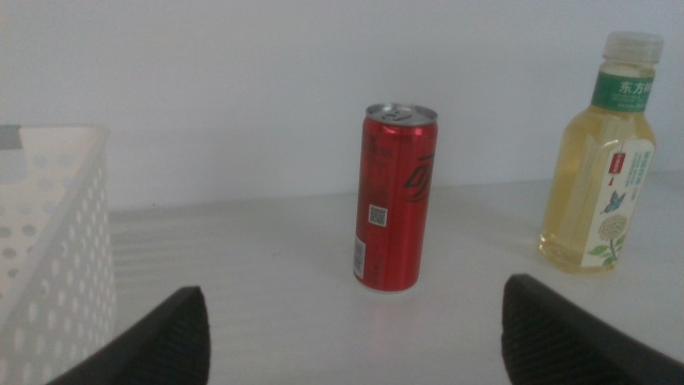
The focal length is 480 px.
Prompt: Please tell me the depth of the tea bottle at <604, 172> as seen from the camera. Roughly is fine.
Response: In camera coordinates, the tea bottle at <604, 172> has a depth of 39 centimeters.

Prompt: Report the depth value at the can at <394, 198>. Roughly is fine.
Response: Measured from the camera, the can at <394, 198> is 36 centimeters away.

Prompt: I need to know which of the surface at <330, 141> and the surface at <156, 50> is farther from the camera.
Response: From the camera's viewpoint, the farther of the surface at <330, 141> and the surface at <156, 50> is the surface at <330, 141>.

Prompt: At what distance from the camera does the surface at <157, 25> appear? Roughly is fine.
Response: The camera depth at the surface at <157, 25> is 47 centimeters.

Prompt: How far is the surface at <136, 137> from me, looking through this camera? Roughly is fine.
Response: The surface at <136, 137> is at a depth of 51 centimeters.

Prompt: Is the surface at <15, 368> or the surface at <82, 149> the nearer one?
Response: Looking at the surface at <15, 368> and the surface at <82, 149>, the camera sits closer to the surface at <15, 368>.

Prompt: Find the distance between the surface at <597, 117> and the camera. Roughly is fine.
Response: The surface at <597, 117> lies at roughly 39 centimeters from the camera.

